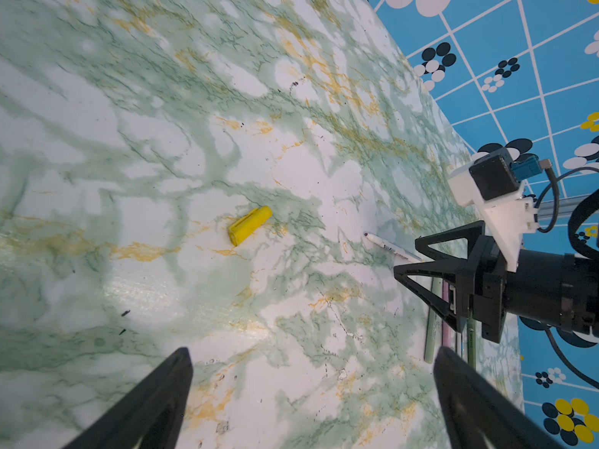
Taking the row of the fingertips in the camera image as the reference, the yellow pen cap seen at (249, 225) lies above it.
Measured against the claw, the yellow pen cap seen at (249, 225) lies left.
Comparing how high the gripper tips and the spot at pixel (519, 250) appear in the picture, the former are lower.
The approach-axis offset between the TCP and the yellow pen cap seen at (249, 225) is 12.0 cm.
